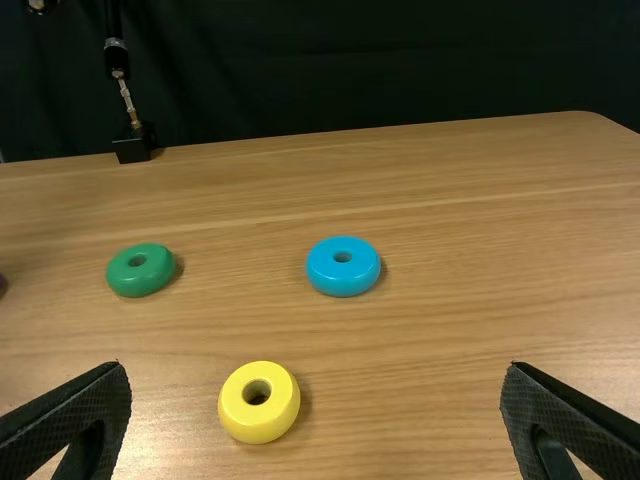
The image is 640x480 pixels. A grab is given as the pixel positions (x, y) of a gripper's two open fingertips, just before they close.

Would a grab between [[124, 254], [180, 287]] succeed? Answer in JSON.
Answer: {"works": true}

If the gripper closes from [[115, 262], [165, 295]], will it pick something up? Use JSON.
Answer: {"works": true}

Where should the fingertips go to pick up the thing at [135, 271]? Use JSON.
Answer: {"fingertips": [[97, 294], [186, 257]]}

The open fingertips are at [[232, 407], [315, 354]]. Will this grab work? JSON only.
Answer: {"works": false, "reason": "finger_hits_object"}

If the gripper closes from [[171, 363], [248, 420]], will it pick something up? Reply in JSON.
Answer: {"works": false, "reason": "finger_hits_object"}

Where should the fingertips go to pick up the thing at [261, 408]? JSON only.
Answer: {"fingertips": [[205, 430], [315, 389]]}

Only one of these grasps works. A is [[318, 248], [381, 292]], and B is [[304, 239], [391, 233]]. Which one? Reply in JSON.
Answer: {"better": "A", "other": "misses"}

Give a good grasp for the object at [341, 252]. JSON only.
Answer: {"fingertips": [[295, 273], [392, 271]]}

